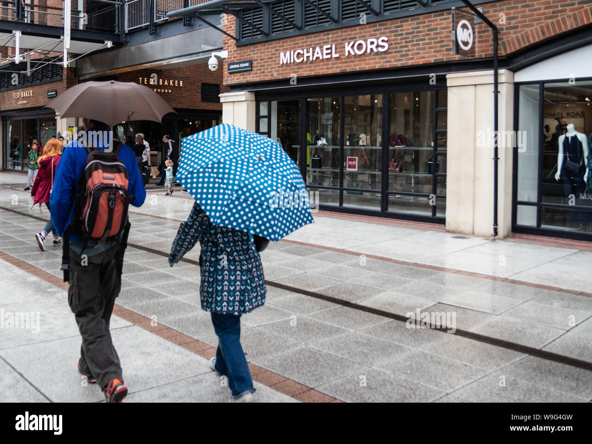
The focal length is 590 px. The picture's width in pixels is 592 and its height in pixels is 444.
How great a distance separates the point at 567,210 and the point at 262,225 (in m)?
8.58

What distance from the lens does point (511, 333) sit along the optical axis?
5445mm

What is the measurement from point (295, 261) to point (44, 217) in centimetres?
756

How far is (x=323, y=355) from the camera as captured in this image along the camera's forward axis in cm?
484

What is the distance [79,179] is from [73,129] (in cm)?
2154

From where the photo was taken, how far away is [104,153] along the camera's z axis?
3859 millimetres

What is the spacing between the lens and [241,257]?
147 inches

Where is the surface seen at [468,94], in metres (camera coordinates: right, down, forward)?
(3.17, -2.35, 10.86)

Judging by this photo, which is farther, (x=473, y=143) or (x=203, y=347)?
(x=473, y=143)

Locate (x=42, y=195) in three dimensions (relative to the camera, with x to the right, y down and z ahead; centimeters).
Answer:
(-436, -45, 1013)

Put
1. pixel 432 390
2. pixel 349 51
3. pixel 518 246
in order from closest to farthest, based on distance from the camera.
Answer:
1. pixel 432 390
2. pixel 518 246
3. pixel 349 51

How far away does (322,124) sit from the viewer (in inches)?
560

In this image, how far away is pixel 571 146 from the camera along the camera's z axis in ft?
33.8

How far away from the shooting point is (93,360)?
3.85 m

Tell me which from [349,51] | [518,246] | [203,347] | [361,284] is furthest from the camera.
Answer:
[349,51]

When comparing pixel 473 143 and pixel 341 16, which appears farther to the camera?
pixel 341 16

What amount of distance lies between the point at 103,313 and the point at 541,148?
28.7 feet

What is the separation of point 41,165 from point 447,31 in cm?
767

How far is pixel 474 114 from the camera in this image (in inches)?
425

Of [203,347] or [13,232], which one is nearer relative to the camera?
[203,347]

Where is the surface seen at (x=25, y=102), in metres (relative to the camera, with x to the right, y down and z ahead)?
(-13.45, -5.92, 29.22)

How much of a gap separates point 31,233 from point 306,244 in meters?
5.36

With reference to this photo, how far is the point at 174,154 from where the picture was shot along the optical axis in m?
25.8
